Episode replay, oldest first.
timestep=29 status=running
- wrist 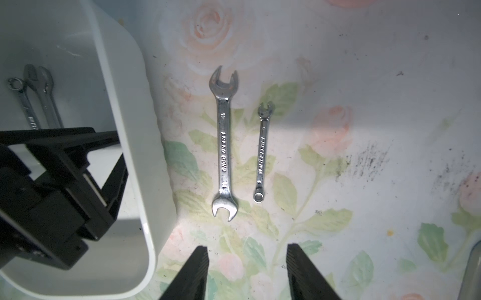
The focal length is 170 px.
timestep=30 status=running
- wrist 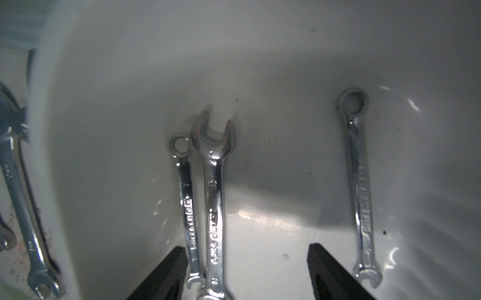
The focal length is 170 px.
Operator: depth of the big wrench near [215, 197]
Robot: Close to 0.113m.
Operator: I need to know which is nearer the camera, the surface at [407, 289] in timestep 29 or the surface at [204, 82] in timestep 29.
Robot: I'd say the surface at [204, 82] in timestep 29.
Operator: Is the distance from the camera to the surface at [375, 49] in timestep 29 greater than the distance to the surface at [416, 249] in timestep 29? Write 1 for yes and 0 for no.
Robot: 0
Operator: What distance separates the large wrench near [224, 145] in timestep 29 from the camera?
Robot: About 0.177m.
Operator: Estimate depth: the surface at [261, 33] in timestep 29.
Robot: That's 0.158m.
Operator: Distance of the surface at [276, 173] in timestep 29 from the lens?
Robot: Close to 0.183m.
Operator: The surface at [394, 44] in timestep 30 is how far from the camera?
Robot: Around 0.081m.
